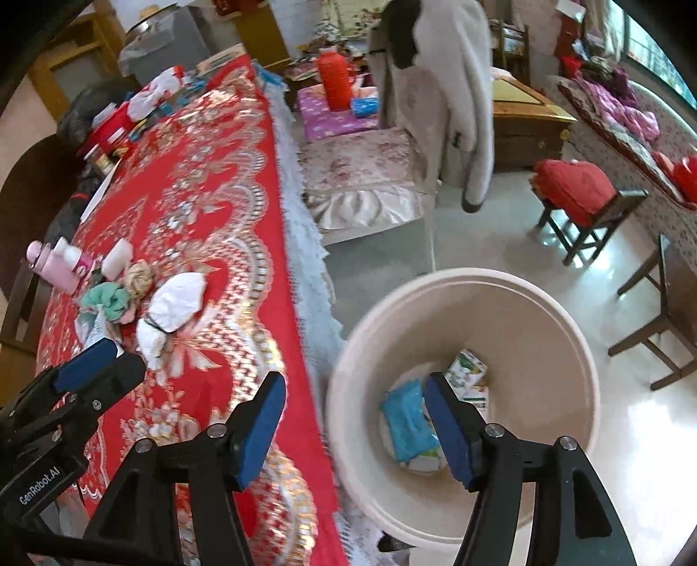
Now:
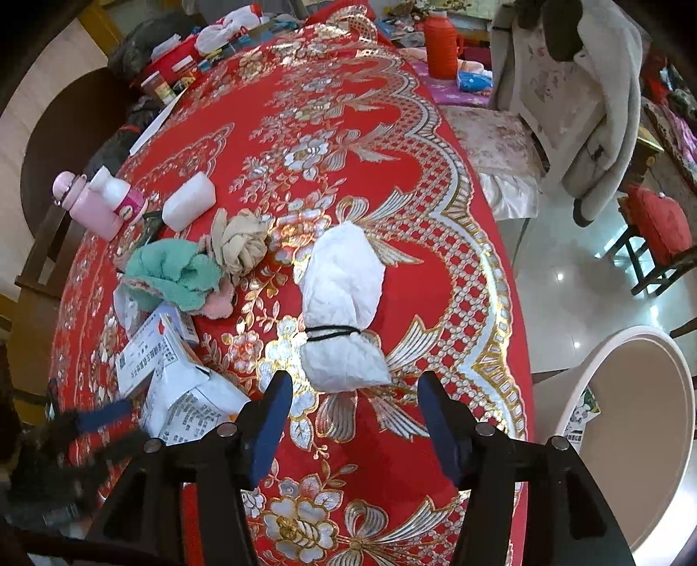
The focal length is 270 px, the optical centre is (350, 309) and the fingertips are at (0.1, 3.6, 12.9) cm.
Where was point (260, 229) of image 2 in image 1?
[143, 269]
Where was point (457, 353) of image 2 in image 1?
[228, 315]
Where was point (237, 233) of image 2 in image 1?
[130, 272]
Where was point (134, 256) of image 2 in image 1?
[85, 296]
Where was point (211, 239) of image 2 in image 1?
[124, 279]
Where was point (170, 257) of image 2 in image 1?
[104, 293]
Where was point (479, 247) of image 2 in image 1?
[250, 251]
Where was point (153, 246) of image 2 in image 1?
[95, 288]
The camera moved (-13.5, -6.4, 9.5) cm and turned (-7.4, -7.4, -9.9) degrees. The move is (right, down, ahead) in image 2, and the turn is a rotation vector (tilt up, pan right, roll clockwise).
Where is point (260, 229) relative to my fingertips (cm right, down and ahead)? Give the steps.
Same point in image 1: (143, 269)
Lens distortion: too large to triangulate
Depth ≈ 16.3 cm
Right of the camera ≈ -5.8 cm
Down from the camera ≈ -5.2 cm
Offset = (right, down, depth) - fingertips = (-5.8, -5.2, 16.3) - (0.1, 3.6, 12.9) = (-5.9, -8.8, 3.4) cm
Is that point where the fingertips would close? no
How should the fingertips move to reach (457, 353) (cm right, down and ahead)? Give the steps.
Same point in image 1: (228, 315)
Lens distortion: too large to triangulate
Depth ≈ 13.7 cm
Right of the camera ≈ 5.8 cm
Down from the camera ≈ 2.4 cm
Offset = (right, down, depth) - fingertips = (5.8, 2.4, 13.7) - (0.1, 3.6, 12.9) = (5.7, -1.2, 0.8) cm
Is that point where the fingertips would close? no
